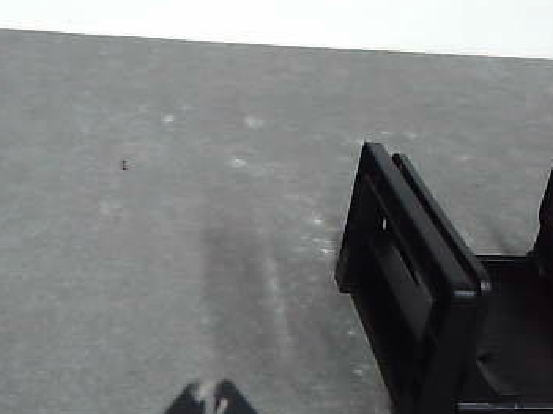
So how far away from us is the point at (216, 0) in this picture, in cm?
Looks like 71.0 cm.

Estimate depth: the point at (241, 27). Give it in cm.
Depth: 72.7 cm.

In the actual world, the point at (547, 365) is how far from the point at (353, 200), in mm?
Around 114 mm, point to point.

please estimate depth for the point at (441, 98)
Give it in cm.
Close to 64.6 cm.

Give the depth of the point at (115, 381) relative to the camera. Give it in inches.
Around 11.6 in.

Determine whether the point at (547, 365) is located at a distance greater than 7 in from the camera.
yep

